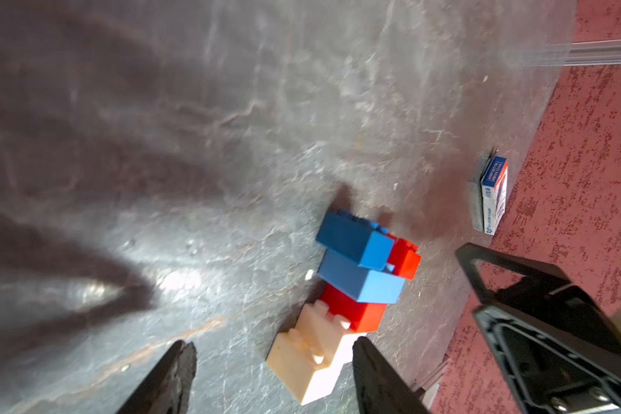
What's the distance between the gripper's fingertips and the blue brick located at column 369, row 286? Reply in plain English.
=> From the end effector fingertips to the blue brick located at column 369, row 286 it is 86 millimeters.
